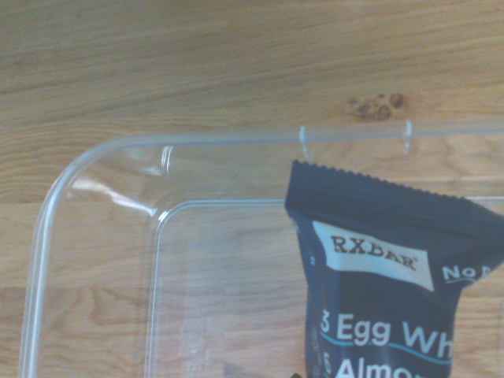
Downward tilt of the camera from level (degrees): 74°
